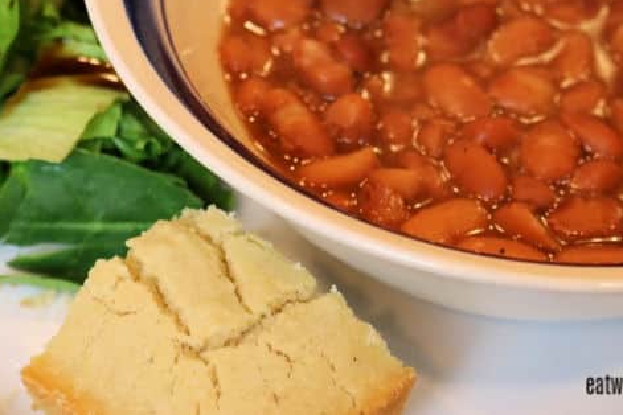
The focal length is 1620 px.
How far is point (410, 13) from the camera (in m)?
0.340
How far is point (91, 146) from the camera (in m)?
0.335
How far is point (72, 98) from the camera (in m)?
0.336
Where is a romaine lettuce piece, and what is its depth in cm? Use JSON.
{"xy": [45, 119], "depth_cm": 33.1}
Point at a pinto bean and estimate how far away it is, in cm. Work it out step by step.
Position in the image: (447, 221)
Edges: (401, 230), (487, 213)
Size in the image = √((487 − 401)² + (230 − 213)²) = 88 px
Real size ≈ 1.6 cm
Distance = focal length × real size ÷ size in the image = 1620 × 1.6 ÷ 88 = 29.5 cm
